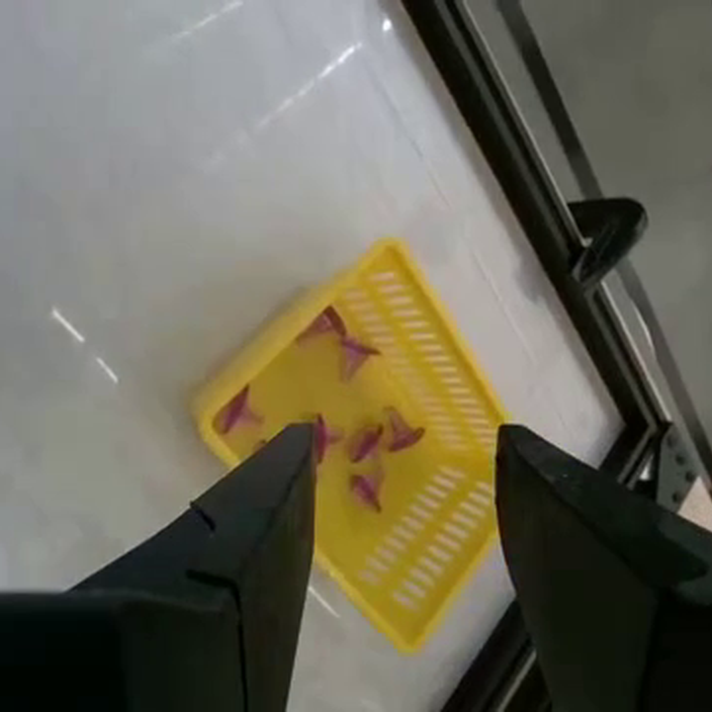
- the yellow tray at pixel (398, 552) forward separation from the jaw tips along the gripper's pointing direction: 17 cm
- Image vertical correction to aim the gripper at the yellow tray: Down
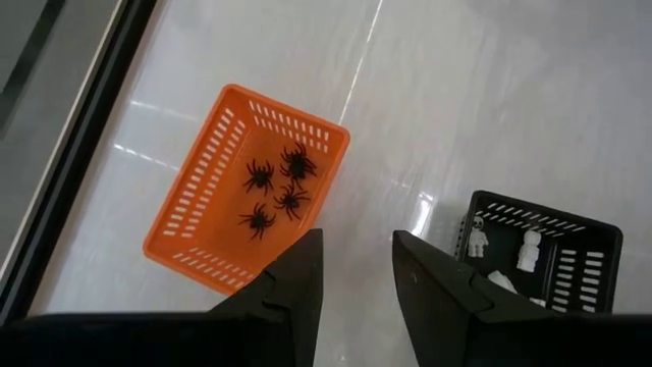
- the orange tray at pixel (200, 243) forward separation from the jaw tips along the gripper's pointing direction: 17 cm
